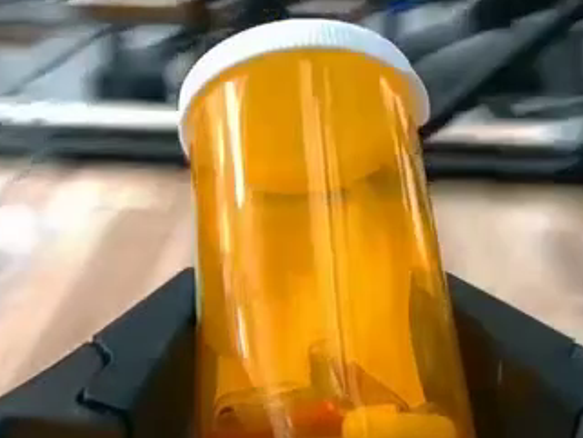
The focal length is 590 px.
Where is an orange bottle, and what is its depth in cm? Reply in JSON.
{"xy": [333, 402], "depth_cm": 7.5}
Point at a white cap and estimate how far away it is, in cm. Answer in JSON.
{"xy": [296, 33], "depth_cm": 9.9}
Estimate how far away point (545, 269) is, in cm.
48.7
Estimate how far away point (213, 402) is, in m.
0.081
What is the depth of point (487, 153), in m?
0.653
